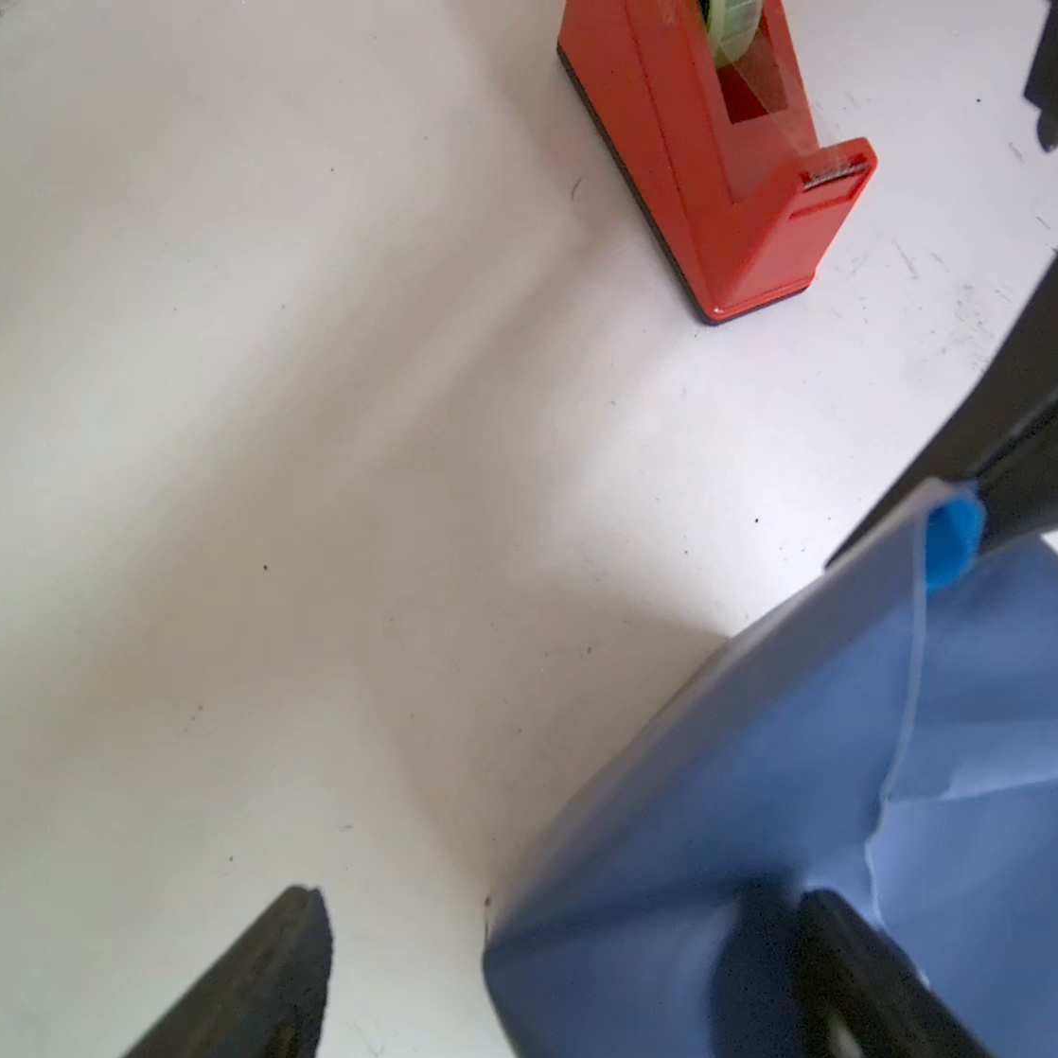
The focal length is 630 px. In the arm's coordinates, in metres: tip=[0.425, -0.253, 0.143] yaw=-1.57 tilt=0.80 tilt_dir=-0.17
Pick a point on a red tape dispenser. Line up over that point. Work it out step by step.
Red tape dispenser: pixel (682, 73)
Where the gripper would land: (557, 934)
Gap right in the image ≈ 0.059 m
Gap up in the image ≈ 0.264 m
Image right, in the arm's axes = (cos(yaw), sin(yaw)) = (cos(-1.57), sin(-1.57)) = (0.001, -1.000)
Image up, in the arm's axes = (-sin(yaw), cos(yaw)) = (1.000, 0.001)
Move = gap right × image right + gap up × image up = 0.059 × (0.001, -1.000) + 0.264 × (1.000, 0.001) = (0.264, -0.059) m
Target = tip + move = (0.425, -0.253) + (0.264, -0.059) = (0.689, -0.312) m
Length of the move = √(0.264² + (-0.059)²) = 0.271 m
Lined up to begin with (within 0.02 m)? 0.271 ≥ 0.02, so no
